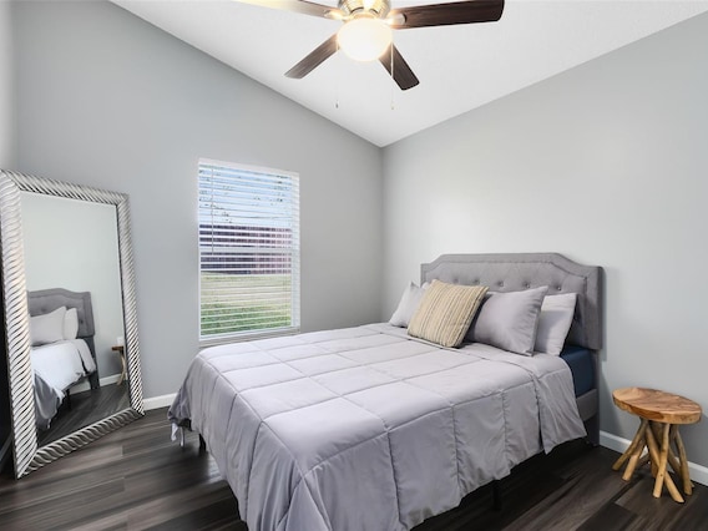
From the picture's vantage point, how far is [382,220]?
434cm

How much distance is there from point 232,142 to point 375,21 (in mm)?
2214

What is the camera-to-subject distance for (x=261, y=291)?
3.64 metres

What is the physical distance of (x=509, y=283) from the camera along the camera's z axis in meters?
2.84

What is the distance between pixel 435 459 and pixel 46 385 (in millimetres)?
2383

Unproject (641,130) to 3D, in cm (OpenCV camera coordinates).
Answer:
(174, -82, 217)

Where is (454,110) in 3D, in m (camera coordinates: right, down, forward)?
(0.90, -1.38, 3.27)

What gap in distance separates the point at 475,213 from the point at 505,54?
124cm

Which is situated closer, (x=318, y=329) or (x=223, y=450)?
(x=223, y=450)

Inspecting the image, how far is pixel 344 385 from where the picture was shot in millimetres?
1724

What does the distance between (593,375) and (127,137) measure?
3.77 m

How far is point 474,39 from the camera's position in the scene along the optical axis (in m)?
2.37

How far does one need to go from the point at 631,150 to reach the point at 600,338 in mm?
1199

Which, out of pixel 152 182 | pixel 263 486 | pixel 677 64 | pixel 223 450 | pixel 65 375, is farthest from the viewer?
pixel 152 182

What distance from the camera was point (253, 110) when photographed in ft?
11.3

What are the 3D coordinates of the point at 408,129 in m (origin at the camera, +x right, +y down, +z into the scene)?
(0.56, -1.39, 3.78)

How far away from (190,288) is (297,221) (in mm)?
1174

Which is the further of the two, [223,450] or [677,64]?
[677,64]

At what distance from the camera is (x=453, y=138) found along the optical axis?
342cm

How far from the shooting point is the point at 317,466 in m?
1.21

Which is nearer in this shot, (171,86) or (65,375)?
(65,375)

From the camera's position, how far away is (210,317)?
3354mm

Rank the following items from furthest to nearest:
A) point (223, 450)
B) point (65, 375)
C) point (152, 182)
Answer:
point (152, 182) > point (65, 375) > point (223, 450)
